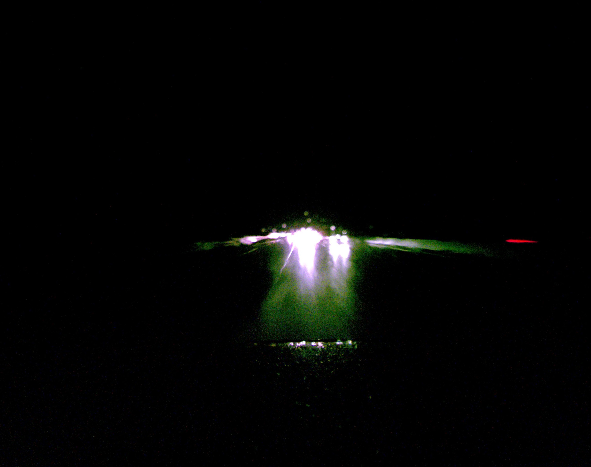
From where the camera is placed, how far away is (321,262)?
1142cm

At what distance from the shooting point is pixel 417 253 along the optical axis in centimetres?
1419

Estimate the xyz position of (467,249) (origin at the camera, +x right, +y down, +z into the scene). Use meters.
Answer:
(8.37, 0.68, 10.18)

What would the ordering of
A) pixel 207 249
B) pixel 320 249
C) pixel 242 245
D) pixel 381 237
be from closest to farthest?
1. pixel 207 249
2. pixel 320 249
3. pixel 381 237
4. pixel 242 245

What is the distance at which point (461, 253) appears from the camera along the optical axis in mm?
10498

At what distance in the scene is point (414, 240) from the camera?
1496 cm

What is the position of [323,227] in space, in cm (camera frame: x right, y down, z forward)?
(49, -16, 376)

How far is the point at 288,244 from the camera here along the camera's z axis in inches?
1201

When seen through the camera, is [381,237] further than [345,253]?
Yes

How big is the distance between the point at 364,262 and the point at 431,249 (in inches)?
204

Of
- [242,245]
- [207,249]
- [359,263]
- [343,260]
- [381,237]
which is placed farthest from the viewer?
[242,245]

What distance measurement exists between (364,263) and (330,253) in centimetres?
545

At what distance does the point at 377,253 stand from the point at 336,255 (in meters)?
3.15

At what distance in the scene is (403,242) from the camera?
1662 cm

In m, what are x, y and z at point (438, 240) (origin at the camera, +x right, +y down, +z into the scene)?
(9.13, 0.33, 13.33)

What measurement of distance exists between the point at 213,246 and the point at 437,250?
1759 centimetres

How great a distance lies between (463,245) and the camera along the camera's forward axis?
10.5 m

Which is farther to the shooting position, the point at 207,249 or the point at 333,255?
the point at 207,249

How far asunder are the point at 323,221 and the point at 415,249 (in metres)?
13.5

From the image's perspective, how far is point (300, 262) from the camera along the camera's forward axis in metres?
12.0

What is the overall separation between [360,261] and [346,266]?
6.08ft

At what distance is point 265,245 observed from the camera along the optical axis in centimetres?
2881

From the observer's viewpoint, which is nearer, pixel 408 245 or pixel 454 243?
pixel 454 243
